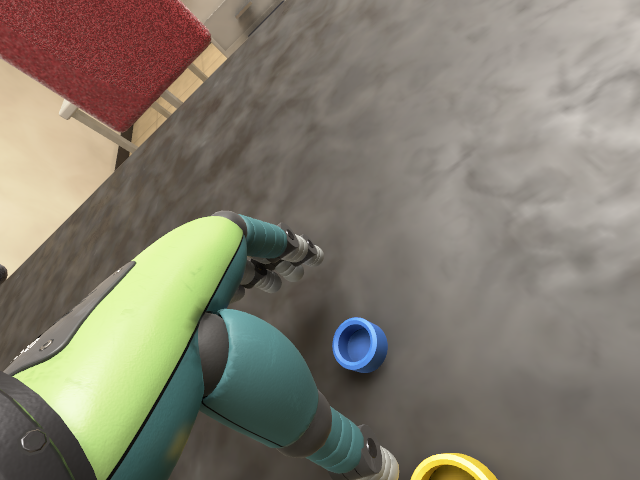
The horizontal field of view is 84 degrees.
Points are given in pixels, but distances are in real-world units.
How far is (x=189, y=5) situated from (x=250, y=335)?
1542 mm

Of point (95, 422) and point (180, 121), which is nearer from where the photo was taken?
point (95, 422)

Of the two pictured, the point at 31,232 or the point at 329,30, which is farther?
the point at 31,232

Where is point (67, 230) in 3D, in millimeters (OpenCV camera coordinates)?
(-472, -18, 665)

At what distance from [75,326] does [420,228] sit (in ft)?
0.639

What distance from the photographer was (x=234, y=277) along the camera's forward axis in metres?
0.116

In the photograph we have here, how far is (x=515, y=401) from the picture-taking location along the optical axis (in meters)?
0.164

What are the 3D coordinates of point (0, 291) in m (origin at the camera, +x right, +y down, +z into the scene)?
(-0.685, 0.110, 0.763)

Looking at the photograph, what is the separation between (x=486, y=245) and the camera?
202mm

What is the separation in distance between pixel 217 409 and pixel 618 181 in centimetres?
20.7

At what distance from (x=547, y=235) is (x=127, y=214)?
0.530 meters

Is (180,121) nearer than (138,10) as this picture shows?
Yes

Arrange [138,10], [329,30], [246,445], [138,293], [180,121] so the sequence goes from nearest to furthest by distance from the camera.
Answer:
[138,293] → [246,445] → [329,30] → [180,121] → [138,10]

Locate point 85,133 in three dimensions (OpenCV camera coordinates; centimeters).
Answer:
(-188.5, -85.6, 285.9)

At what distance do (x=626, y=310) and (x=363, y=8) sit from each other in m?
0.369

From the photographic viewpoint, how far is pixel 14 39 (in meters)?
0.921

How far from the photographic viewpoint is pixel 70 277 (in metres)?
0.557

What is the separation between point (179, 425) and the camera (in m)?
0.076

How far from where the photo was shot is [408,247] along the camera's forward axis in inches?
9.06

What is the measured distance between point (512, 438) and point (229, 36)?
1.576 meters

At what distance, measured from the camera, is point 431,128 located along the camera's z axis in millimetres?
259

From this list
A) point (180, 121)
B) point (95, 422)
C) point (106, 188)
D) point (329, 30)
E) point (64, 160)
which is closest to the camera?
point (95, 422)

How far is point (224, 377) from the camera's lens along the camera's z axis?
91mm
